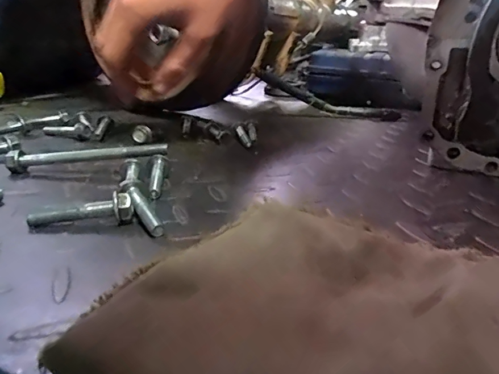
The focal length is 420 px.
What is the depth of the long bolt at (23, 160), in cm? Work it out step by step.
Edges: (3, 161), (165, 154)
True size ≈ 10.8 cm
Apparent size = √((165 - 3)² + (161 - 154)²) = 162 px
Depth = focal length × true size / apparent size = 420 × 10.8 / 162 = 28.0 cm
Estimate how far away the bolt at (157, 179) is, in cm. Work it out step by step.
Edges: (159, 155), (154, 199)
True size ≈ 2.8 cm
Apparent size = √((159 - 154)² + (199 - 155)²) = 44 px
Depth = focal length × true size / apparent size = 420 × 2.8 / 44 = 26.7 cm
